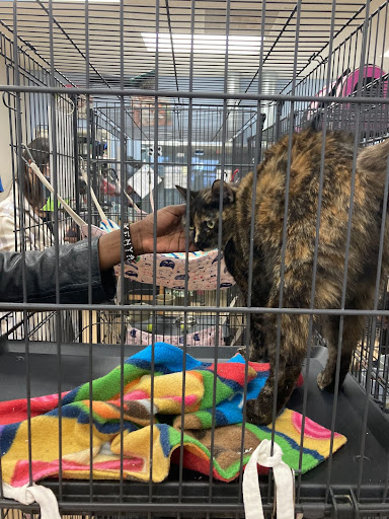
The estimated depth of the beaded bracelet from the camera is 103.6 cm.
The range from the camera to the patterned cat blanket @ (174, 268) is 140.4 cm.
The spot at (325, 274) is at a depth of 96.9 cm.
The real-world distance between the beaded bracelet @ (128, 243) and the patterned cat blanket @ (174, 268) is approximately 37.7 cm.
The camera is separated from the spot at (162, 352) by 102.5 cm.
The image puts the spot at (173, 387) at a depth of 95.2 cm.
The camera sees the spot at (67, 425) at a depth of 89.8 cm.
